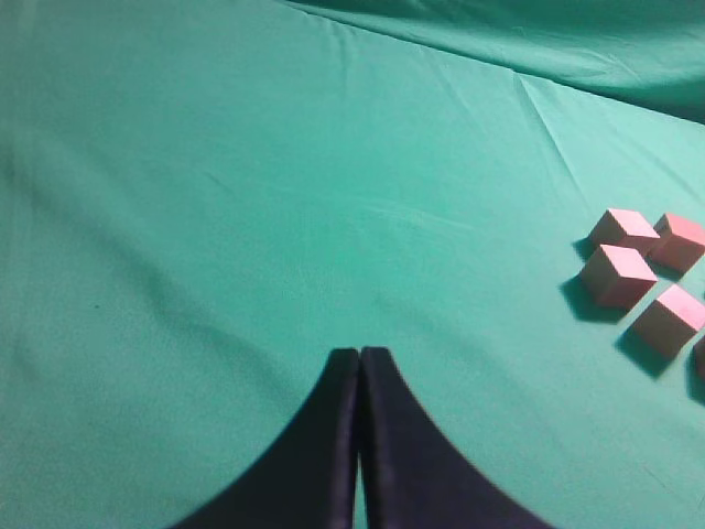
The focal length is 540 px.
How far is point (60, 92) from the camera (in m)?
0.381
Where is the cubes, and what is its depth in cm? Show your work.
Pixel: (617, 273)
Endpoints: (594, 300), (638, 253)
Span in pixels = √((638 − 594)² + (300 − 253)²) = 64 px
True span ≈ 4.1 cm
Depth = focal length × true span ÷ span in pixels = 540 × 4.1 ÷ 64 = 34.6 cm
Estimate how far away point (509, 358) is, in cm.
29.4
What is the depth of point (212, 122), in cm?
39.8
